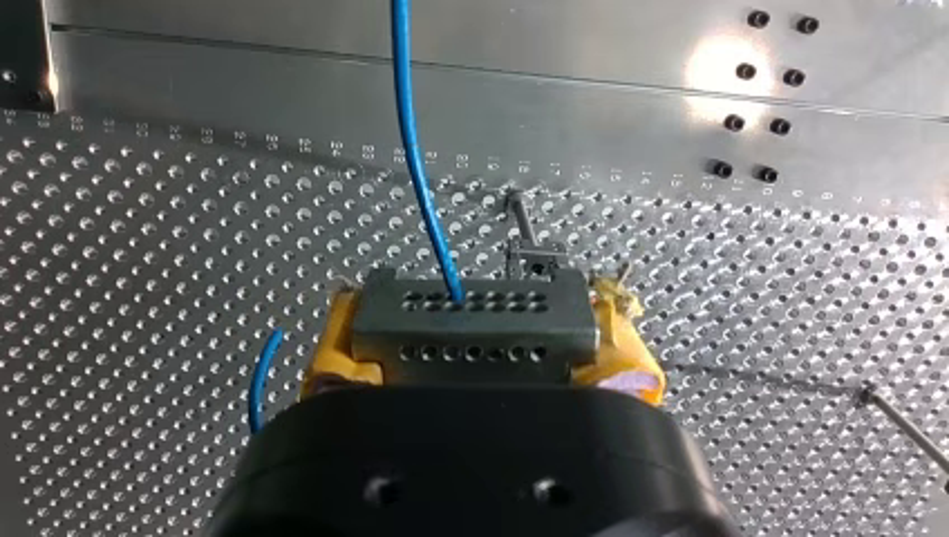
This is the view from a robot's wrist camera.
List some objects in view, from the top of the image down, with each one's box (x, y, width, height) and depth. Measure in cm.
metal rod: [508, 190, 29, 56], 43.4 cm
metal rod: [864, 389, 85, 85], 46.9 cm

